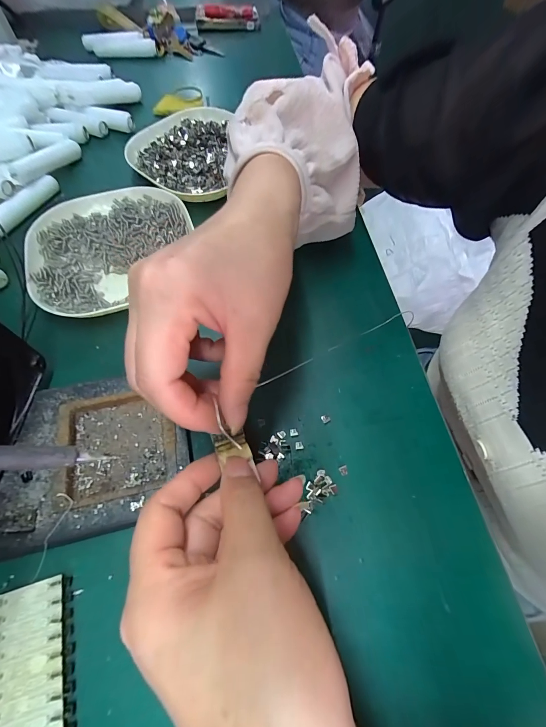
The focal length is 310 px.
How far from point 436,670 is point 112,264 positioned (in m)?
0.36

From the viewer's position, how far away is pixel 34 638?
0.549 feet

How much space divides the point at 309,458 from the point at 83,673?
16.6 cm

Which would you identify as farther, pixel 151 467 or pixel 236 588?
pixel 151 467

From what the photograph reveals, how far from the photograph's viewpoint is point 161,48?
47.4 cm

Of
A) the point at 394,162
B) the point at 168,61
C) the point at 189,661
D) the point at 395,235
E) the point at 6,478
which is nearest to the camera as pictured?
the point at 189,661

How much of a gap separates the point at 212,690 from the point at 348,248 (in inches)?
11.34

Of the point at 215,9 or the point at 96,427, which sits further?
the point at 215,9

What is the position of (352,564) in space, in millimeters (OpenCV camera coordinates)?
(48, 120, 188)

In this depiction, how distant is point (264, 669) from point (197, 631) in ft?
0.08

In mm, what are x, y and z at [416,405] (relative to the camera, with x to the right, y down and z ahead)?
(105, 31, 230)

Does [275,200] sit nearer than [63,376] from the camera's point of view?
Yes

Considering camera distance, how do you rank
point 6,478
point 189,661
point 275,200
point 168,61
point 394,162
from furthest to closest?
point 168,61
point 394,162
point 6,478
point 275,200
point 189,661

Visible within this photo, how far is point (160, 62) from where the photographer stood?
0.47 meters

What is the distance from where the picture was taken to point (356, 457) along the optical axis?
0.706ft

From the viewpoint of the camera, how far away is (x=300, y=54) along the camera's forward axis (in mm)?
972

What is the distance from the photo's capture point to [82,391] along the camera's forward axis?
22.4cm

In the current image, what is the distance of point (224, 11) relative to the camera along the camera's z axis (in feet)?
1.68

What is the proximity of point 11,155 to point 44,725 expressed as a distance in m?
0.46

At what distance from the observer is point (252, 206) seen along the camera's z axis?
0.17 m

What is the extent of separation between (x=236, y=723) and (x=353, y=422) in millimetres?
165

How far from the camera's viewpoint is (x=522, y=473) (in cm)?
21.4

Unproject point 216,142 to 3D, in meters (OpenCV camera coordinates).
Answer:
(-0.066, -0.257, 0.365)
